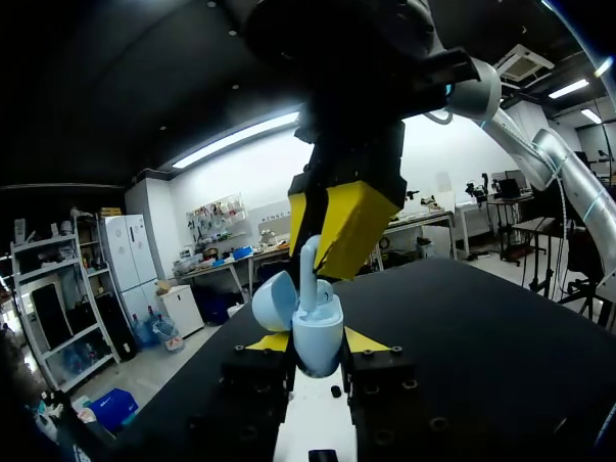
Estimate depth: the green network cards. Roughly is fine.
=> I can't see the green network cards here.
Estimate how far from the lens the light blue earbud case is. Roughly is fine.
=> 8 centimetres, roughly.
